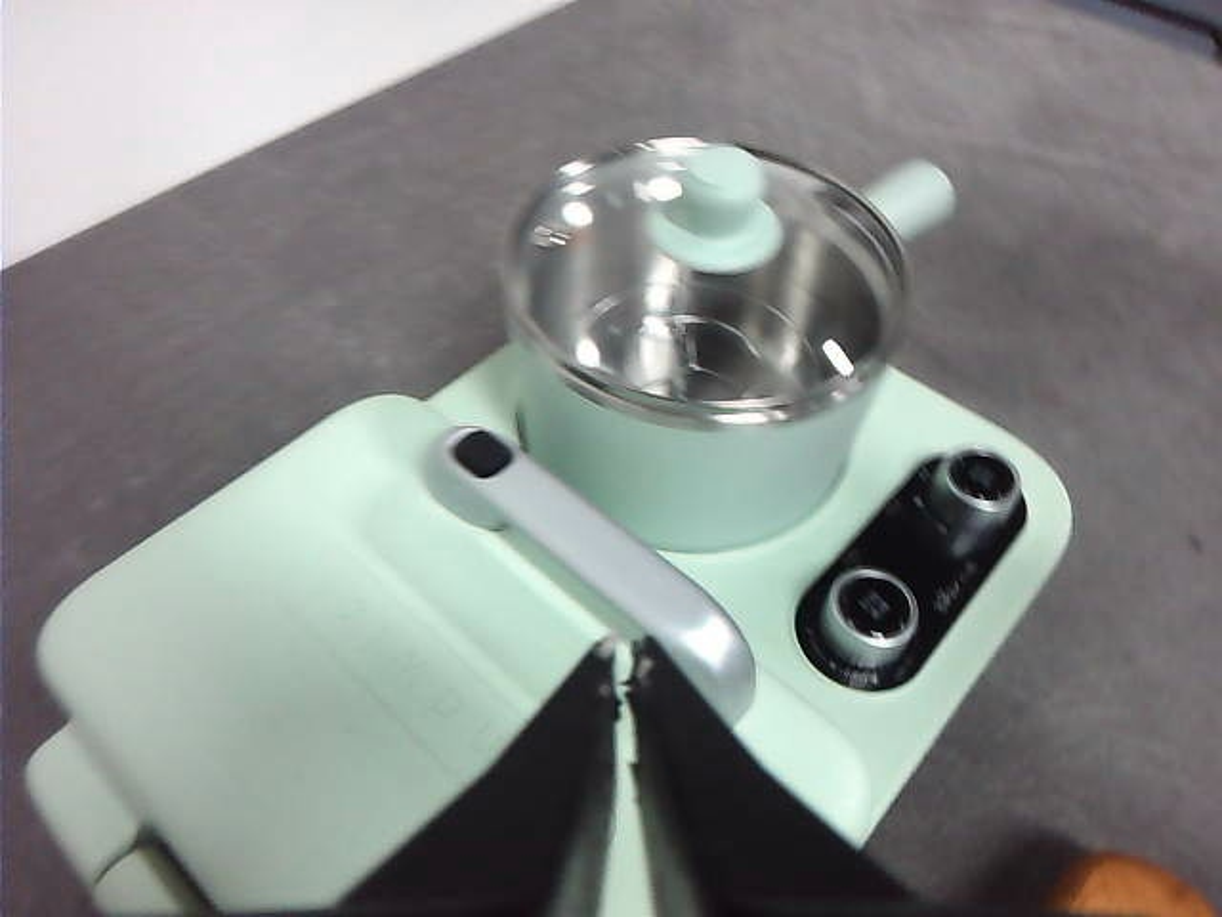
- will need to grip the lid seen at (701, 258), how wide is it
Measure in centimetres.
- about 10.2 centimeters
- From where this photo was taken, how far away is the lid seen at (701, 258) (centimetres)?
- about 31.5 centimeters
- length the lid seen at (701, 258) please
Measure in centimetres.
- about 15.1 centimeters
